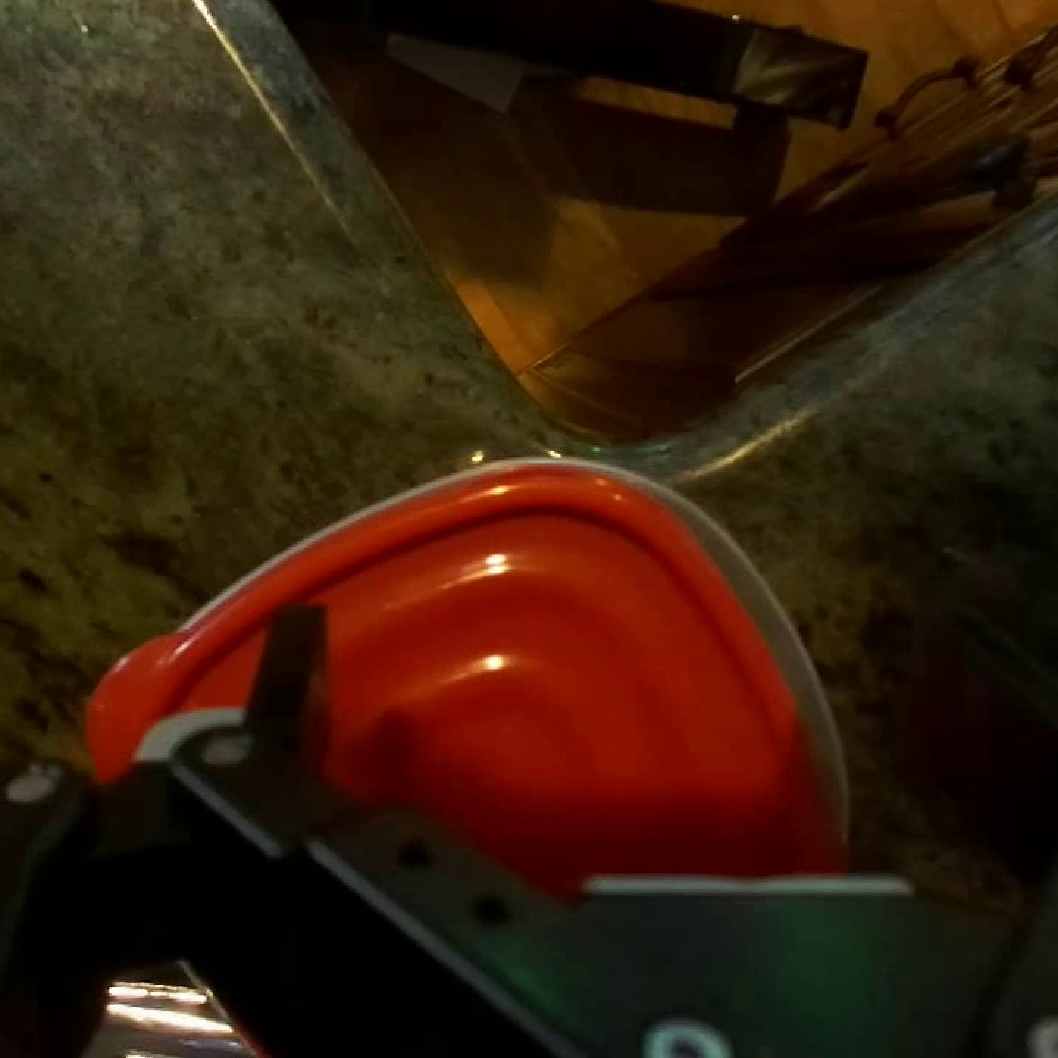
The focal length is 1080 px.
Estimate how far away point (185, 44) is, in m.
0.311
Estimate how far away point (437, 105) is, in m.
1.172
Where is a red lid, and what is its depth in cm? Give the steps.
Location: (560, 700)
Endpoints: (87, 716), (772, 658)
Span in pixels = sqrt((772 - 87)^2 + (716 - 658)^2) = 687 px
Actual span: about 16.1 cm
Distance = focal length * actual span / span in pixels = 1080 * 16.1 / 687 = 25.3 cm
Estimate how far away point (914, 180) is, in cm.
67.4
